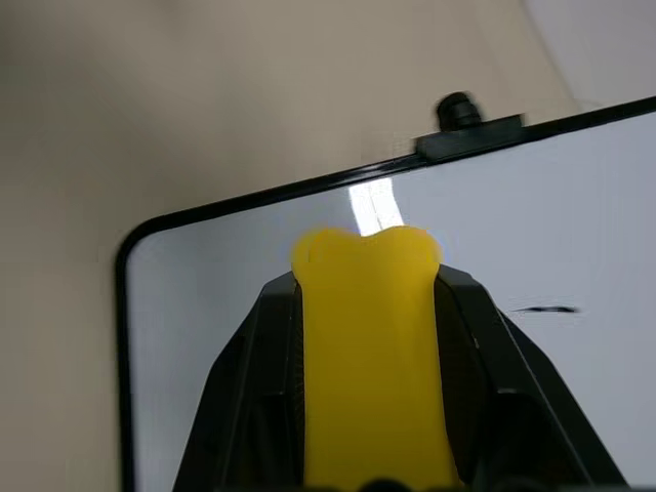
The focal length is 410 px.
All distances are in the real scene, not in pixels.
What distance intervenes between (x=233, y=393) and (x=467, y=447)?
0.040 meters

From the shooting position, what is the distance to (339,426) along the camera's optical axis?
7.8cm

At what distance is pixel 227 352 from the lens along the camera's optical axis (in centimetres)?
7.1

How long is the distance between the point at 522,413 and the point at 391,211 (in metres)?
0.065

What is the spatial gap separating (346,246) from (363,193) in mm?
33

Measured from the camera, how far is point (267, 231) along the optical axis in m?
0.115

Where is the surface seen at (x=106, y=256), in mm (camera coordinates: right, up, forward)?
(-66, -3, 123)

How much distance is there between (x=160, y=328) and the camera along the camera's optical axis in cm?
11.0

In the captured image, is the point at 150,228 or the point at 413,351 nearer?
the point at 413,351

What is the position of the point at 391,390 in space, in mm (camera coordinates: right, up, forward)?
(14, -29, 80)

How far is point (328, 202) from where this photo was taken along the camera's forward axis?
11.6cm

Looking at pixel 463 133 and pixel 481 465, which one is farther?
pixel 463 133

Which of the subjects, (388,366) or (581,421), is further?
(388,366)

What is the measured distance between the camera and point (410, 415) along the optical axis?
0.255ft

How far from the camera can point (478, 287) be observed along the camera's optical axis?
81 millimetres

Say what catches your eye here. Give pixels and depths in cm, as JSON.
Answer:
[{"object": "eraser", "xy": [367, 349], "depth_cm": 8.2}]

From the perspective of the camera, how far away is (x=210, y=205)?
0.119m

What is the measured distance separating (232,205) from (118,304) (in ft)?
0.140
